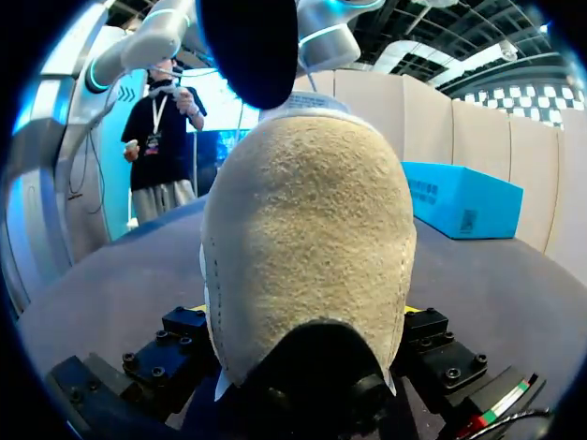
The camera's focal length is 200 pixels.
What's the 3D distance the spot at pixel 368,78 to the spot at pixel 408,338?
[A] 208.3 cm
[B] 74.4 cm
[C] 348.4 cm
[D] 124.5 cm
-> [A]
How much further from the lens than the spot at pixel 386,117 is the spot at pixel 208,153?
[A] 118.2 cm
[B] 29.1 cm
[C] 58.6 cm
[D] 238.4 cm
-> [B]
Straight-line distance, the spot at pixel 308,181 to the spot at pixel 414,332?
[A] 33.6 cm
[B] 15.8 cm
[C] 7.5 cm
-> [C]
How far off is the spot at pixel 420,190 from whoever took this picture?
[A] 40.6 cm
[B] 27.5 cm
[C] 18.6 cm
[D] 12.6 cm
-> [A]
